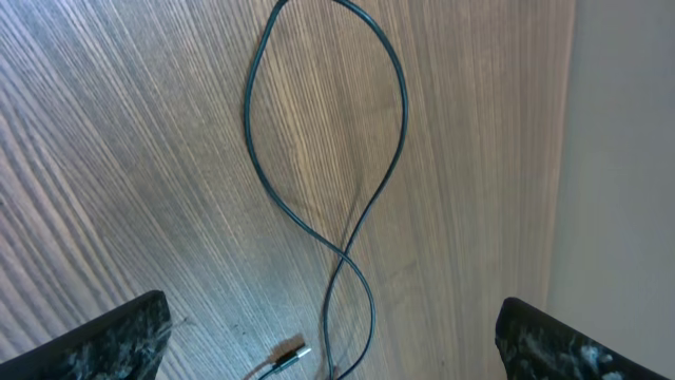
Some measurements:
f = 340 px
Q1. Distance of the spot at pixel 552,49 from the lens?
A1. about 38.5 cm

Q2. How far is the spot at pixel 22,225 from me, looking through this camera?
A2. about 16.9 cm

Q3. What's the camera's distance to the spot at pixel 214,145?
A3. about 21.0 cm

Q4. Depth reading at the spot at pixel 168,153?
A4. about 19.7 cm

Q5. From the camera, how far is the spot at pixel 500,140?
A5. about 37.8 cm

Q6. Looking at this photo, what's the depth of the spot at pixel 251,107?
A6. about 21.6 cm

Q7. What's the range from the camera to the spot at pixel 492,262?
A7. about 44.5 cm

